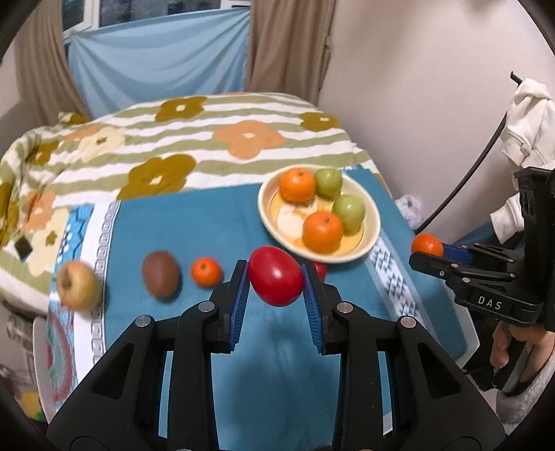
- Can you tell how far the cream plate at pixel [373, 239] is from the camera? Answer in a sentence.
- The depth of the cream plate at pixel [373, 239] is 0.293 m.
- Is the flowered quilt at pixel [208, 139] further back in the scene than the blue cloth at pixel [194, 222]?
- yes
- Is the spot at [175, 104] out past 2 m from the camera?
- no
- Relative to the kiwi at pixel [160, 274], how far back does the spot at [390, 144] sit? Answer in a sentence.
- The depth gap between the kiwi at pixel [160, 274] and the farther spot at [390, 144] is 0.664 m.
- I want the one farther from the camera, the spot at [208, 36] or the spot at [137, 231]. Answer in a sentence.
- In this photo, of the spot at [208, 36] and the spot at [137, 231], the more distant one is the spot at [208, 36].
